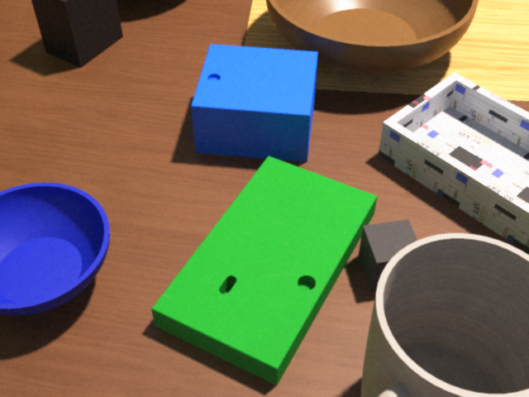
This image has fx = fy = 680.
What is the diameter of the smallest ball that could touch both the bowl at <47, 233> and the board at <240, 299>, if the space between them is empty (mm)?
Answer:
39
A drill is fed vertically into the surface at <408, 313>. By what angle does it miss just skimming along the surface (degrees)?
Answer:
2
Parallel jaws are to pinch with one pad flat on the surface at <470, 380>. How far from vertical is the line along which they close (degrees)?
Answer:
0
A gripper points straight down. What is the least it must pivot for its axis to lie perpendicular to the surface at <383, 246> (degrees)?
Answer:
0
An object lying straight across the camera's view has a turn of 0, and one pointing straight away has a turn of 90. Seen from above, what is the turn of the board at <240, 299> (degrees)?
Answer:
62
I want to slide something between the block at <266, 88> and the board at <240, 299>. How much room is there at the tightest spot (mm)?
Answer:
16
